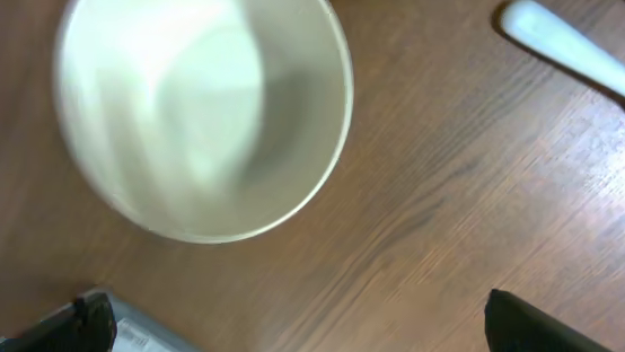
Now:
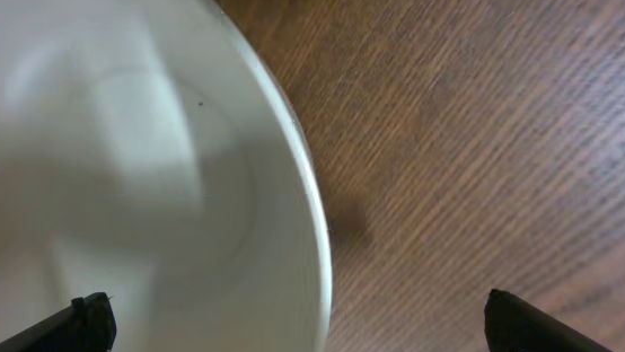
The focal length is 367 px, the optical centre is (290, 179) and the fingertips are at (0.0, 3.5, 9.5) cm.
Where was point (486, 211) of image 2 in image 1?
[419, 116]
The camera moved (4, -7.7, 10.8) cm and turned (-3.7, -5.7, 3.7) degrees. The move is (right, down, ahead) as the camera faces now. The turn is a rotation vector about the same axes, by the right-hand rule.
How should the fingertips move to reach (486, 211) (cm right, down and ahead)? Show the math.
In image 1: (419, 116)
Lens distortion: small
With the camera's turn undone = (419, 116) rotated by (3.7, 5.7, -3.7) degrees = (458, 78)
Parallax in y = 78 - 211 = -133 px
Pixels from centre = 78 - 179 = -101 px
Depth = (focal length · move down - pixels from centre · move ahead) / parallax = (367 · (-7.7) - (-101) · 10.8) / (-133) = (-2825.9 - (-1090.8)) / (-133) = -1735.1 / (-133) = 13.0 cm
Right of the camera = (x - centre x) · depth / focal length = (486 - 290) · 13.0 / 367 = 6.9 cm
Down from the camera = (y - centre y) · depth / focal length = (211 - 179) · 13.0 / 367 = 1.1 cm
Offset = (right, down, depth) - fingertips = (6.9, 1.1, 13.0) - (0.0, 3.5, 9.5) = (6.9, -2.4, 3.5) cm
Between the fingers? no
